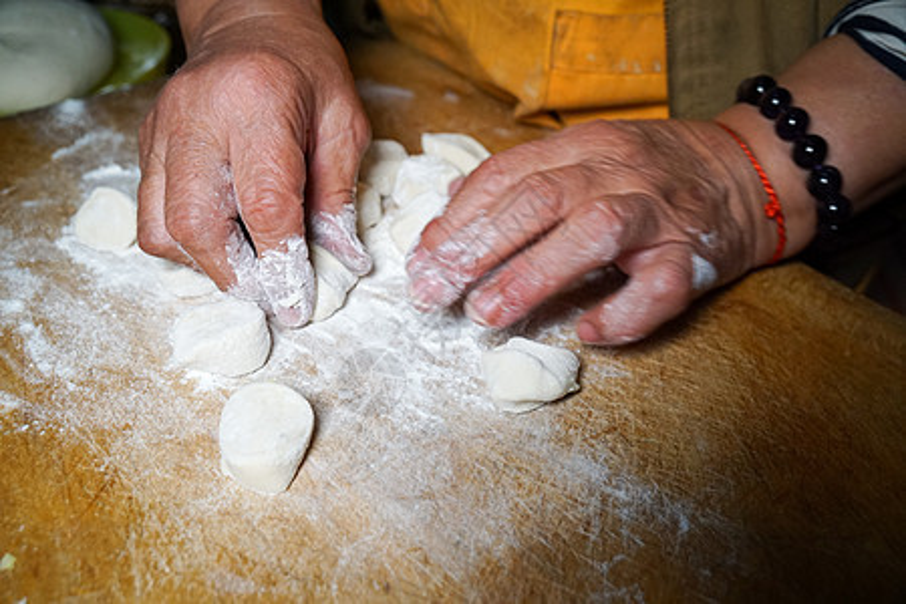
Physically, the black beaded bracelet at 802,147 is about 68 millimeters in length.
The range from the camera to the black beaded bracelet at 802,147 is 322 millimeters.
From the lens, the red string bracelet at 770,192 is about 328 millimeters away.
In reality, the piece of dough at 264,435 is 29 millimeters wide.
